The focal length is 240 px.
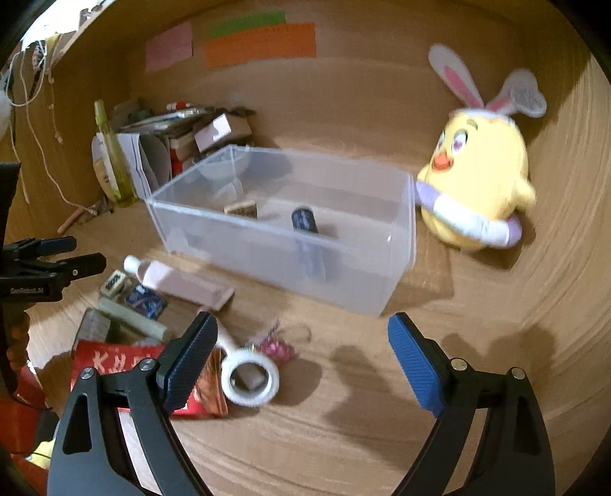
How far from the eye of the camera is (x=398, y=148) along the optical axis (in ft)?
1.069

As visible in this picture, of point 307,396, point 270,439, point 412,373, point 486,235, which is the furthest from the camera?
point 486,235

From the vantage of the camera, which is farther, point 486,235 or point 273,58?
point 273,58

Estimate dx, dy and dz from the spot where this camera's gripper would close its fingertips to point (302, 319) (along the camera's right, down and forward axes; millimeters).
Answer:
(0, 21, 69)

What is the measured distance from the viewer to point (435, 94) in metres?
0.244

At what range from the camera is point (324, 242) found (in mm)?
159

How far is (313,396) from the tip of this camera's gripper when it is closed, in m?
0.071

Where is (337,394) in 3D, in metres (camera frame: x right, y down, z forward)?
(0.027, 0.103, 0.149)

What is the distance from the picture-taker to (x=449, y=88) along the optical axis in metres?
0.228

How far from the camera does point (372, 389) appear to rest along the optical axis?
150 millimetres

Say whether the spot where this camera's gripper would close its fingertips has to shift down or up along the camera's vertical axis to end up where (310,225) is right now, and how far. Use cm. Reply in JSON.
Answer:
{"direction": "up", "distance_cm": 6.6}

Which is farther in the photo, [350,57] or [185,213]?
[350,57]

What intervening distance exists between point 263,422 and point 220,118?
39.0 centimetres

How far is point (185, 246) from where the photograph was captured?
244 millimetres

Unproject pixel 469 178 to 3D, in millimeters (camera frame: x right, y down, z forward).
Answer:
(171, -76, 185)

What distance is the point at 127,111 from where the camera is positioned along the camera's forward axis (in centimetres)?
34.0

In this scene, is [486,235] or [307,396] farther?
[486,235]

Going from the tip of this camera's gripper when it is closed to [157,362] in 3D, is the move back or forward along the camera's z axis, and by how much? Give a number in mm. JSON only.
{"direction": "back", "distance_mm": 63}

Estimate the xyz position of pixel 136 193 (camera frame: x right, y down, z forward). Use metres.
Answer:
(-0.321, -0.117, 0.366)

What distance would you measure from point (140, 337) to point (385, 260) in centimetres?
22.4

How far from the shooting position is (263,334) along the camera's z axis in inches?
7.41

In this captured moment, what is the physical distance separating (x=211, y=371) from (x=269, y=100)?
15.46 inches

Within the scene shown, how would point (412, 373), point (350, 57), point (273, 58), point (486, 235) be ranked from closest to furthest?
point (412, 373)
point (486, 235)
point (350, 57)
point (273, 58)

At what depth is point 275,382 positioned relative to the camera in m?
0.136

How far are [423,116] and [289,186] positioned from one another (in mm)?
234

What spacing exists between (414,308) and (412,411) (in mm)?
99

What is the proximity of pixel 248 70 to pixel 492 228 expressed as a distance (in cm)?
41.7
